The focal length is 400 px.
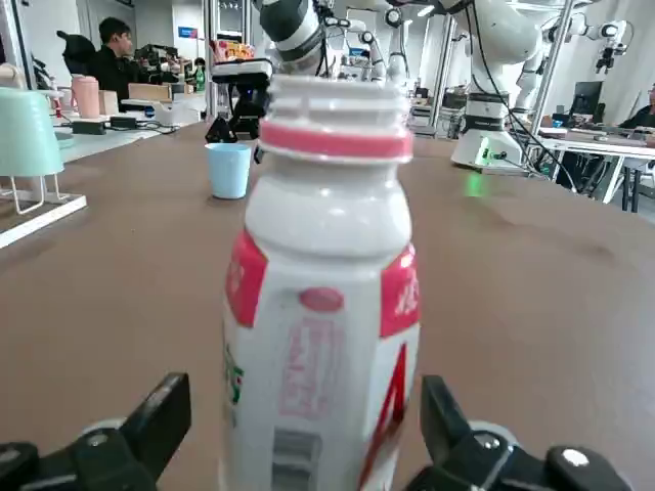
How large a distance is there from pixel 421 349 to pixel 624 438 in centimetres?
14.3

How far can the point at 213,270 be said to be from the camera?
425 millimetres

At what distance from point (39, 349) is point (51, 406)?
6.6 cm

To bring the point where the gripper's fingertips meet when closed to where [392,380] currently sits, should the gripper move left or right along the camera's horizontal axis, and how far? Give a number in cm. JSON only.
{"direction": "right", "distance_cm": 2.6}

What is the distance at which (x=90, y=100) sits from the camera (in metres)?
1.528

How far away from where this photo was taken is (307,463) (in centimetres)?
11.2

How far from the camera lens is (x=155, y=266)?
16.65 inches

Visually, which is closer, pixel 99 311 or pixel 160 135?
pixel 99 311

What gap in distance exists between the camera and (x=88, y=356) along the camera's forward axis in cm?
28.4

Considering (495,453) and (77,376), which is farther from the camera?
(77,376)

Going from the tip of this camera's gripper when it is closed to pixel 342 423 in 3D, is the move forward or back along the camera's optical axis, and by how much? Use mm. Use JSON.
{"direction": "back", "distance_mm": 48}

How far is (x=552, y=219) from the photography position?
0.730 m

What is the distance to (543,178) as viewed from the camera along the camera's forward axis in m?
1.127

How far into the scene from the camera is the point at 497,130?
1152 millimetres

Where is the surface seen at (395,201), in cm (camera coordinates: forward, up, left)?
(9.9, 1.2, -1.6)

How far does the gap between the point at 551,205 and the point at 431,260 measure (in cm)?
49.3

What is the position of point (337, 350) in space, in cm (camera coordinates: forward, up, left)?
(9.9, -2.5, -0.2)

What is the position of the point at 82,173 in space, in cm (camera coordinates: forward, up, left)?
(74.2, 14.7, 46.5)

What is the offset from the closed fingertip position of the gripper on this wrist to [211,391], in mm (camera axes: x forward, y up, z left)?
(108, -43, 71)

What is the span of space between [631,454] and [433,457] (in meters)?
0.211

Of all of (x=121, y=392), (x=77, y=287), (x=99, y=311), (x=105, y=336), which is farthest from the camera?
(x=77, y=287)

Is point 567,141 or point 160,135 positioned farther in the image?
point 567,141

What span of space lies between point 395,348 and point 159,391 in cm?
7.5

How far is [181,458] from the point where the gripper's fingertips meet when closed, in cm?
11.3

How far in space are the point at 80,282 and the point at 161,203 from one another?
264 mm

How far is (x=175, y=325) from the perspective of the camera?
0.327 meters

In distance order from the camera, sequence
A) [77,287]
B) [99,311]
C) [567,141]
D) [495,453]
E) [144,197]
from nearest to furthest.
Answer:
[495,453] < [99,311] < [77,287] < [144,197] < [567,141]
